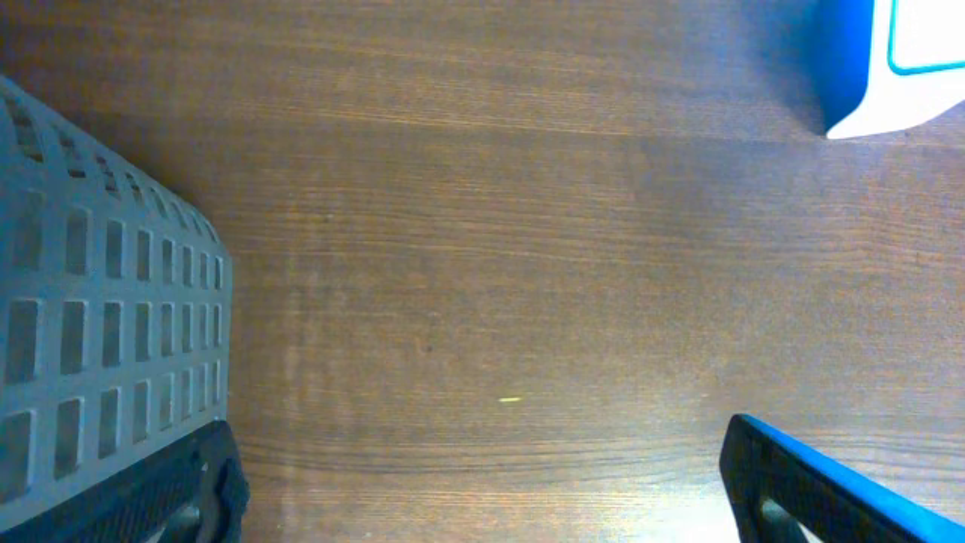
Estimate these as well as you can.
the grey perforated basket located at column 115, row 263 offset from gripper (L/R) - Left by 15.3 cm.
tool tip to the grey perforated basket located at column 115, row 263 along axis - 11.1 cm.
